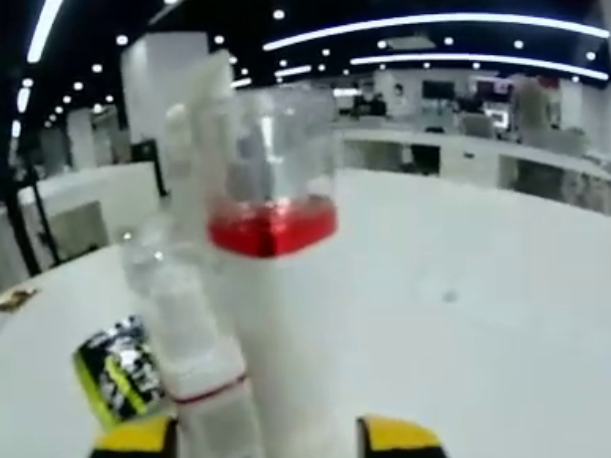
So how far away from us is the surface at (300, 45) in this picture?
Maybe 523.9 centimetres.
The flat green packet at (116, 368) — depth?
Depth: 19.9 centimetres.
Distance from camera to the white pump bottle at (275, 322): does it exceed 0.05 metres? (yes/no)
yes
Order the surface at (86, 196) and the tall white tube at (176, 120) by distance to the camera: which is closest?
It looks like the tall white tube at (176, 120) is nearer.
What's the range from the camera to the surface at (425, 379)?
Looks like 18.7 centimetres.
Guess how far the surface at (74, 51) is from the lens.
I'd say 343.3 centimetres.
